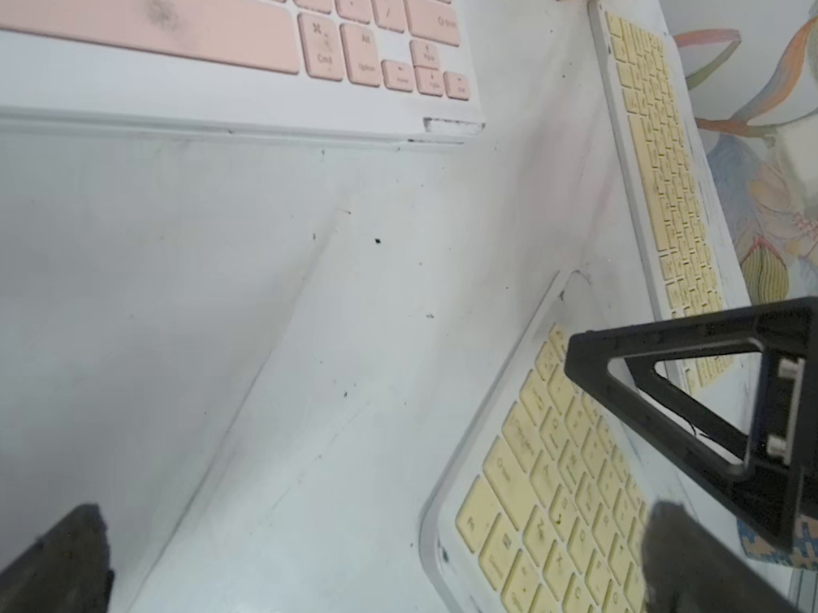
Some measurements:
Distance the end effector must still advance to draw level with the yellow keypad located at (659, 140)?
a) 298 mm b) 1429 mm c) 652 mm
a) 298 mm
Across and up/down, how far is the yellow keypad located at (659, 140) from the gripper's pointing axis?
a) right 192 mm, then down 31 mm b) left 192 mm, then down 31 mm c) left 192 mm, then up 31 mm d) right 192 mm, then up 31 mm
a) right 192 mm, then down 31 mm
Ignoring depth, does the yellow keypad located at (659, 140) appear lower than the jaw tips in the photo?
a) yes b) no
b) no
